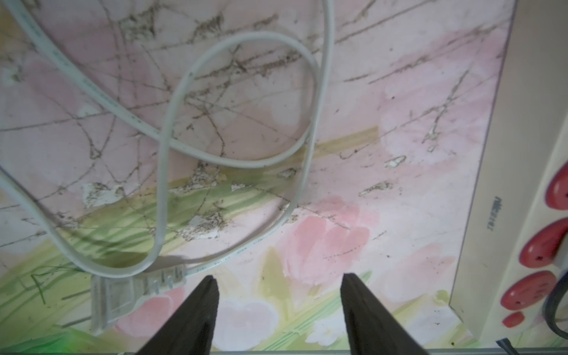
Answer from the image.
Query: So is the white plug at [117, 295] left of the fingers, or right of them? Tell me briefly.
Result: Left, I think.
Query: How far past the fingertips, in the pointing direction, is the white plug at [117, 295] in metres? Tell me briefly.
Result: 0.006 m more.
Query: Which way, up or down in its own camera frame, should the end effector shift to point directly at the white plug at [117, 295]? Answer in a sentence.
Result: Shift down, then it points at the white plug at [117, 295].
